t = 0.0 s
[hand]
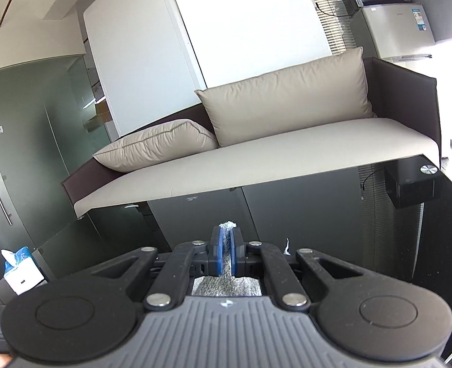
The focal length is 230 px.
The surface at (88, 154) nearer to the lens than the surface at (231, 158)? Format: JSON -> {"answer": false}
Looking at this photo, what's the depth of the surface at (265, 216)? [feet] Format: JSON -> {"answer_ft": 1.4}
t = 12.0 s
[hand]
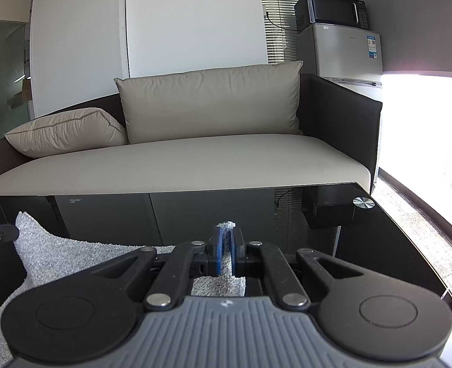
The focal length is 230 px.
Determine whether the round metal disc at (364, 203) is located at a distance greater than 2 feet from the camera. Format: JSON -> {"answer": false}
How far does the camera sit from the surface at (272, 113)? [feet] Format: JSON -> {"answer_ft": 3.5}
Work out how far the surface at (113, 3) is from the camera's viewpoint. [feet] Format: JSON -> {"answer_ft": 3.1}
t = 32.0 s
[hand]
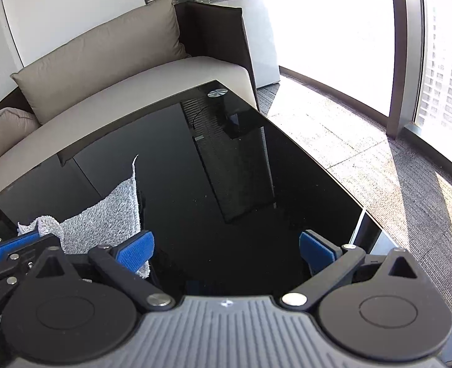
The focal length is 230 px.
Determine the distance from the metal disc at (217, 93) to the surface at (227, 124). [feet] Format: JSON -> {"answer_ft": 0.5}
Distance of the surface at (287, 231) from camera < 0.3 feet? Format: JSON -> {"answer": false}
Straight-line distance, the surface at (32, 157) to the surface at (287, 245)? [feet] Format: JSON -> {"answer_ft": 3.2}
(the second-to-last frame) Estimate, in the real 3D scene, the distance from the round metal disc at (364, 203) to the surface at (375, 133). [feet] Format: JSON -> {"answer_ft": 1.2}
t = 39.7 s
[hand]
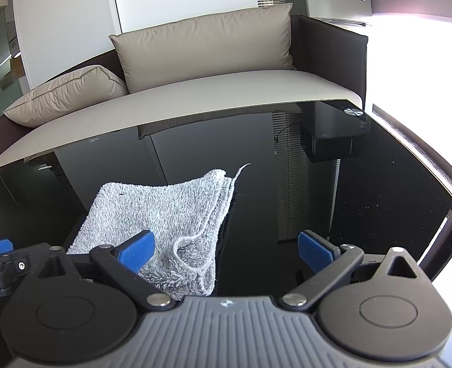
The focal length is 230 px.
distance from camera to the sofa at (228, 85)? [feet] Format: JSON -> {"answer_ft": 3.0}
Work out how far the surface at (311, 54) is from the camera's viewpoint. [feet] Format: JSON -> {"answer_ft": 3.1}
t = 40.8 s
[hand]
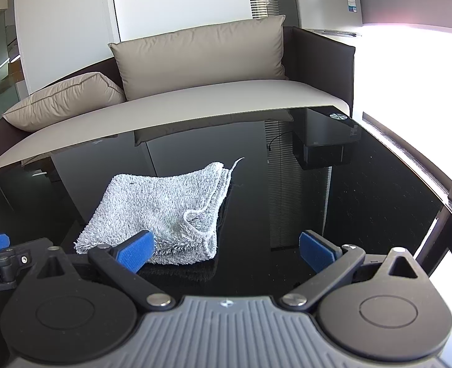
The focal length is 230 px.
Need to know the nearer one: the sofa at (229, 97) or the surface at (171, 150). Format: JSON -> {"answer": "surface at (171, 150)"}
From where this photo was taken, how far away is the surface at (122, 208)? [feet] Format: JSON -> {"answer_ft": 0.9}
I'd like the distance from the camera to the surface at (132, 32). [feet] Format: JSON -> {"answer_ft": 3.6}
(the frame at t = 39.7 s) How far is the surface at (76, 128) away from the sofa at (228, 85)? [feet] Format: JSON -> {"answer_ft": 2.2}
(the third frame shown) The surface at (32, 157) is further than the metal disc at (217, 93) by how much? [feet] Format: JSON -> {"answer_ft": 0.8}
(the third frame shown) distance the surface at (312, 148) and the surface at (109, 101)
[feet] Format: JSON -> {"answer_ft": 3.0}
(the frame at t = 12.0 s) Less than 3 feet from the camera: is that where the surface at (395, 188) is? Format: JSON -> {"answer": false}
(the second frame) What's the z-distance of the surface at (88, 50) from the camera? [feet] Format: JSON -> {"answer_ft": 3.5}
